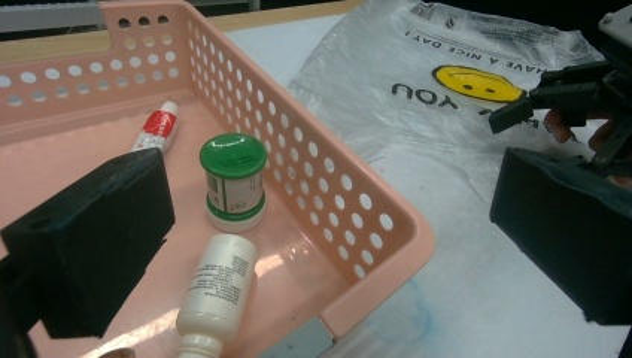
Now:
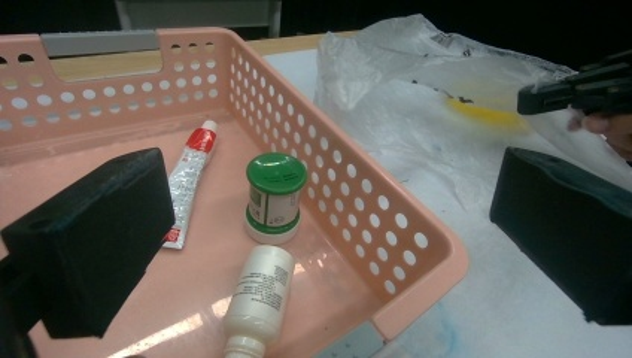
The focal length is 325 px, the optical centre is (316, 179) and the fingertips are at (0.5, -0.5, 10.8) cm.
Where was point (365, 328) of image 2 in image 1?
[313, 325]
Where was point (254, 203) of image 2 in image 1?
[211, 189]
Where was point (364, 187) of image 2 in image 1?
[327, 166]
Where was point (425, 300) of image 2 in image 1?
[384, 289]
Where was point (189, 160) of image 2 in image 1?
[145, 145]
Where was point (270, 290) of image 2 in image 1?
[226, 282]
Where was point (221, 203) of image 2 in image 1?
[181, 190]
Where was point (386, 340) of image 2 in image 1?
[336, 338]
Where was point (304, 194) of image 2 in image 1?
[270, 177]
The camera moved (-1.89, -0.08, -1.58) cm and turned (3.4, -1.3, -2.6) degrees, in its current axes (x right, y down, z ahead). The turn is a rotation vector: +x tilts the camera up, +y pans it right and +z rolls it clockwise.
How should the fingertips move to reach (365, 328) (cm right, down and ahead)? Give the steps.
Same point in image 1: (313, 325)
Lens distortion: small
With the camera's turn undone = (313, 325) rotated by (-3.4, 1.3, 2.6) degrees = (313, 349)
Shift in x = 313 - 365 = -52 px
Pixels from centre = 313 - 316 = -3 px
Depth = (focal length * move right - pixels from centre * move ahead) / shift = (325 * (-1.89) - (-3) * (-1.58)) / (-52) = (-614.25 - 4.74) / (-52) = -618.99 / (-52) = 11.9 cm
Right of the camera = (x - centre x) * depth / focal length = (365 - 316) * 11.9 / 325 = 1.8 cm
Down from the camera = (y - centre y) * depth / focal length = (328 - 179) * 11.9 / 325 = 5.5 cm
Offset = (right, down, depth) - fingertips = (1.8, 5.5, 11.9) - (0.5, -0.5, 10.8) = (1.3, 6.0, 1.1) cm
Between the fingers? no
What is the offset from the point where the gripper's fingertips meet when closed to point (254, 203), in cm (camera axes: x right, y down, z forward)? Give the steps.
Same point in image 1: (211, 189)
Lens distortion: small
With the camera's turn undone = (211, 189) rotated by (-3.4, 1.3, 2.6) degrees = (218, 204)
Shift in x = 218 - 254 = -36 px
Pixels from centre = 218 - 316 = -98 px
Depth = (focal length * move right - pixels from centre * move ahead) / shift = (325 * (-1.89) - (-98) * (-1.58)) / (-36) = (-614.25 - 154.84) / (-36) = -769.09 / (-36) = 21.4 cm
Right of the camera = (x - centre x) * depth / focal length = (254 - 316) * 21.4 / 325 = -4.1 cm
Down from the camera = (y - centre y) * depth / focal length = (203 - 179) * 21.4 / 325 = 1.6 cm
Offset = (right, down, depth) - fingertips = (-4.1, 1.6, 21.4) - (0.5, -0.5, 10.8) = (-4.6, 2.1, 10.6) cm
Between the fingers? no
